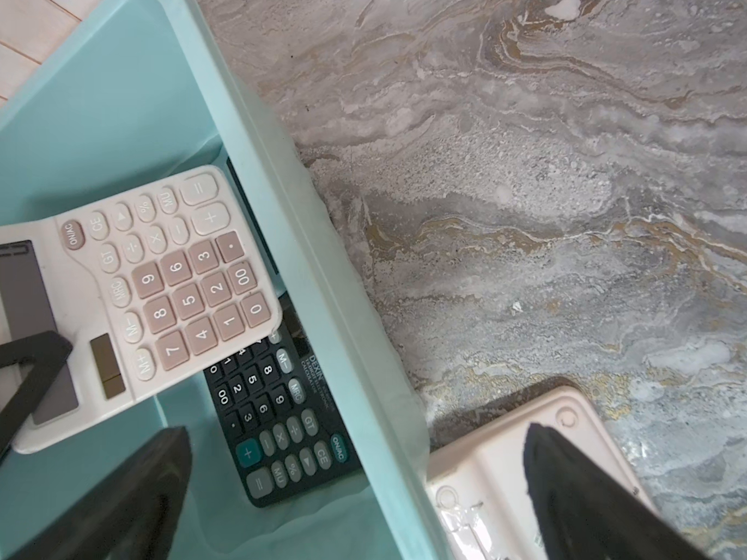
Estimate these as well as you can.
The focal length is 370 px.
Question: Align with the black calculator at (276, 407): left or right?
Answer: Left

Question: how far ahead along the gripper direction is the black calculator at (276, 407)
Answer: ~0.124 m

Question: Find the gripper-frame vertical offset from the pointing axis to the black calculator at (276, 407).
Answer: Down: 0.134 m

